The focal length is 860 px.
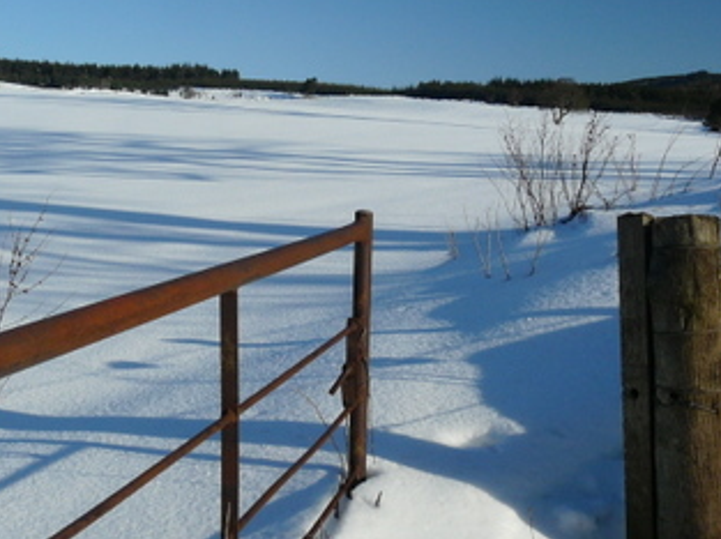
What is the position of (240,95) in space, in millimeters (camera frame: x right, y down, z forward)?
(-6762, -9788, 47280)

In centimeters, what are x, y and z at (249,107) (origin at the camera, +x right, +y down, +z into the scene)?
(-433, -634, 3282)

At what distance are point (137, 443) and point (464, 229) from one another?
19.2ft

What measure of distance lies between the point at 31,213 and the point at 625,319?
7.64 metres

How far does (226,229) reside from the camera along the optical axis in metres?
8.84

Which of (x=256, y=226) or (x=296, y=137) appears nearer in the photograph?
(x=256, y=226)

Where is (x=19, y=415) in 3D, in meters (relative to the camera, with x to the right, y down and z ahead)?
(-1.55, 0.66, 3.83)

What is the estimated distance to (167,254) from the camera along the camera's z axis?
25.0ft

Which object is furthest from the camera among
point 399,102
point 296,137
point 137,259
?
point 399,102

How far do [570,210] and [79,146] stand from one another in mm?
10137

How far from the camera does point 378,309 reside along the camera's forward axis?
18.6 ft

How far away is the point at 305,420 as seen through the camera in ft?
11.7

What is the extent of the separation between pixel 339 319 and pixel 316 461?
2.24m

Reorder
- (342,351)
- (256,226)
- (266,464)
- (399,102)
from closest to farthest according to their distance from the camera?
1. (266,464)
2. (342,351)
3. (256,226)
4. (399,102)

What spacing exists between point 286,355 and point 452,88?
5216 cm

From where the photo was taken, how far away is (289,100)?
4497 centimetres

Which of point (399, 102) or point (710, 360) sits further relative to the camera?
point (399, 102)

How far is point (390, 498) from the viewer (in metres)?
2.85

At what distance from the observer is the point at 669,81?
55768 millimetres

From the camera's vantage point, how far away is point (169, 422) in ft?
12.1

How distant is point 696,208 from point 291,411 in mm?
5443

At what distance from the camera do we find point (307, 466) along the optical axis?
10.3 feet

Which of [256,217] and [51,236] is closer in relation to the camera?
[51,236]
